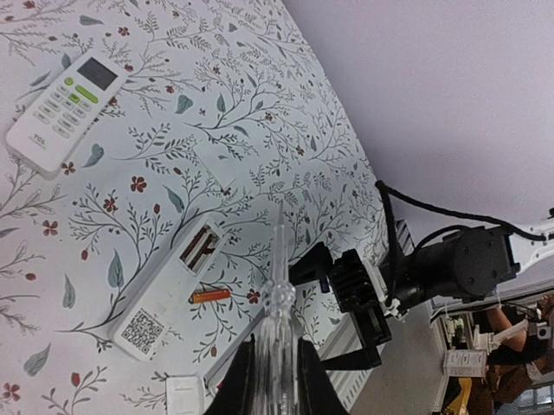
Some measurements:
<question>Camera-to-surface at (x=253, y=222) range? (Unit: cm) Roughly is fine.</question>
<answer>35</answer>
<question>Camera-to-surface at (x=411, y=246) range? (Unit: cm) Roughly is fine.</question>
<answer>72</answer>
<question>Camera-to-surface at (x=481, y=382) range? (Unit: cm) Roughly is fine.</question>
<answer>255</answer>
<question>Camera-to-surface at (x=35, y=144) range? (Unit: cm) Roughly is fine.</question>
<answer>18</answer>
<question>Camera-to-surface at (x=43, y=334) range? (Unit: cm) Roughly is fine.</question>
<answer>16</answer>
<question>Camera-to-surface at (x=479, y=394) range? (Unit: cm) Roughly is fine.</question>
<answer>259</answer>
